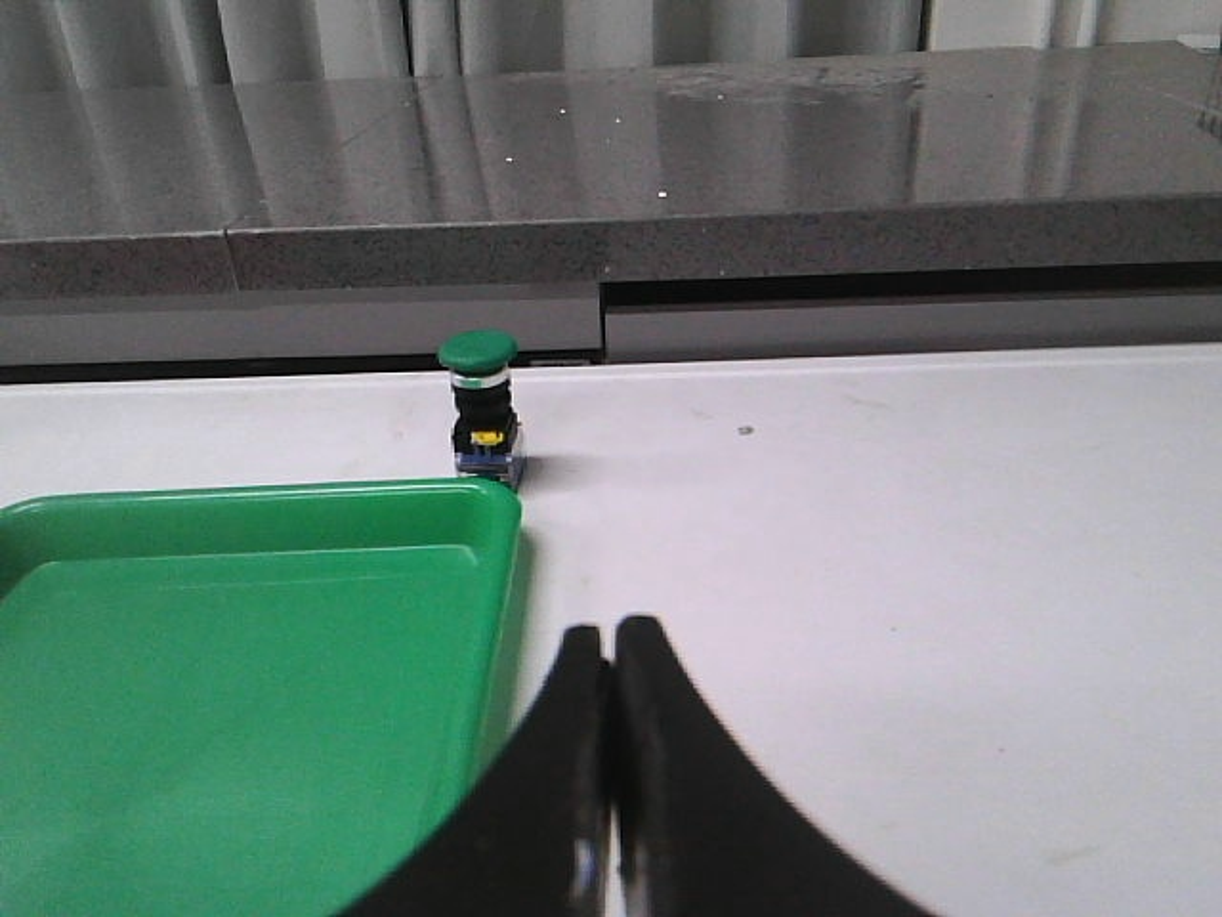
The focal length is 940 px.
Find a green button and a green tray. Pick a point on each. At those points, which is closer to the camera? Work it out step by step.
Green button: pixel (472, 352), depth ≈ 44.9 cm
Green tray: pixel (249, 679), depth ≈ 37.0 cm
Compare the depths: 37.0 < 44.9
Closer: green tray
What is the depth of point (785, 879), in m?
0.06
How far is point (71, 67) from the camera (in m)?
1.20
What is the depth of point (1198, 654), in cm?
35.7
